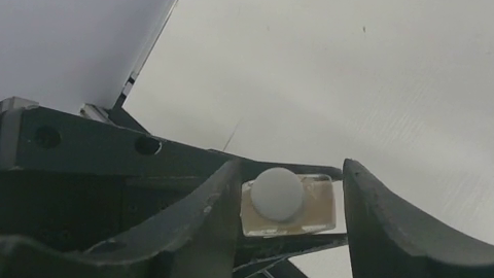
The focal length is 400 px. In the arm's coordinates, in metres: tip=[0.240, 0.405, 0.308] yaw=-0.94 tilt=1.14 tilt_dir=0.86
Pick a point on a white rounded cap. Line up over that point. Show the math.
White rounded cap: pixel (277, 188)
Spot straight below the gripper: (307, 171)
Gap right in the image ~ -0.006 m
Gap up in the image ~ -0.007 m
Image right, in the arm's axes = (cos(yaw), sin(yaw)) = (cos(-0.94), sin(-0.94)) = (0.590, -0.808)
Image up, in the arm's axes = (-sin(yaw), cos(yaw)) = (0.808, 0.590)
Move = gap right * image right + gap up * image up = -0.006 * (0.590, -0.808) + (-0.007) * (0.808, 0.590) = (-0.009, 0.001) m
New position = tip + move = (0.240, 0.405) + (-0.009, 0.001) = (0.231, 0.406) m
Distance to move = sqrt((-0.009)**2 + 0.001**2) = 0.009 m
Lined up already (within 0.02 m)? 0.009 < 0.02, so yes
